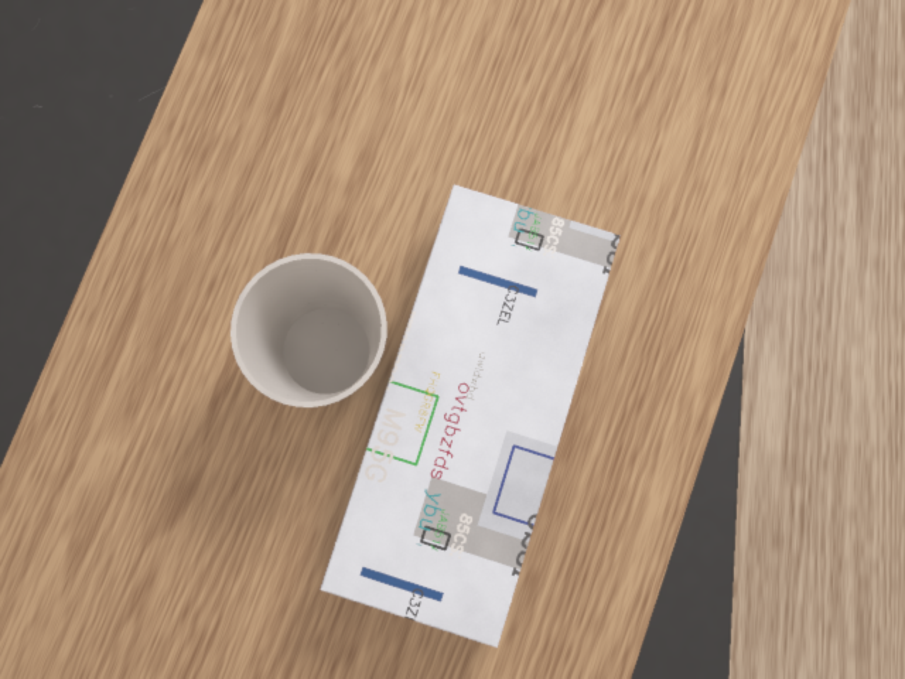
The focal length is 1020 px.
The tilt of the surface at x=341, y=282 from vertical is 9°.
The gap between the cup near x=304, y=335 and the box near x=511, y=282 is 10mm.
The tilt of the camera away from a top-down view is 9°.
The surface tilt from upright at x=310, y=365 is 90°.
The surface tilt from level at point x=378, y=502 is 0°.
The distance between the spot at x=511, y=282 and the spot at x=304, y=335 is 140mm.
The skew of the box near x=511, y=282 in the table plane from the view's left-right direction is 72°.
